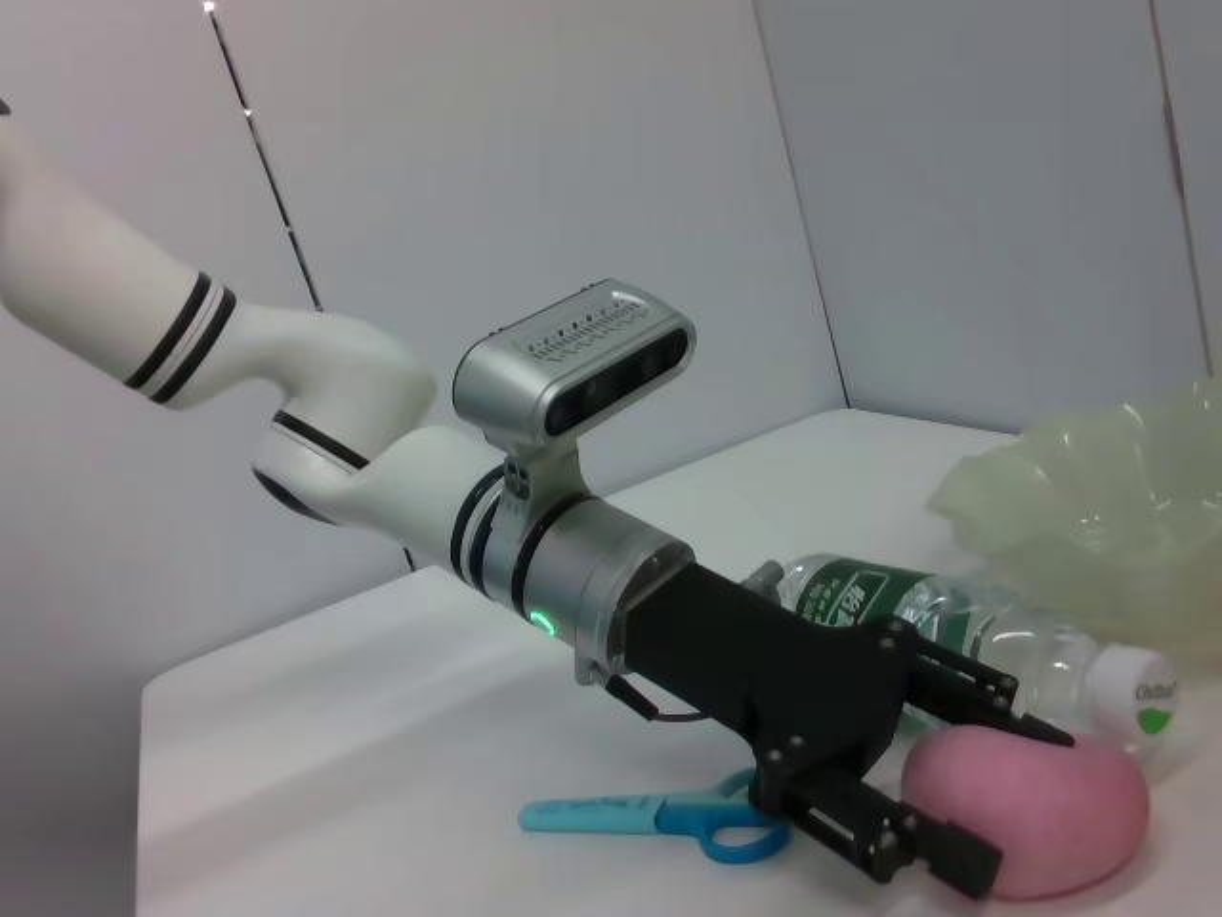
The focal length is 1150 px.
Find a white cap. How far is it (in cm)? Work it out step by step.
Position in the image: (1131, 679)
Edges: (1086, 690), (1175, 703)
Size in the image = sqrt((1175 - 1086)^2 + (703 - 690)^2) = 90 px
True size ≈ 2.9 cm
Distance = focal length * true size / size in the image = 1150 * 2.9 / 90 = 37.1 cm
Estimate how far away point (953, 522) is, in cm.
57.4
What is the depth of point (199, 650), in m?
0.83
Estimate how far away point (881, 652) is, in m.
0.38
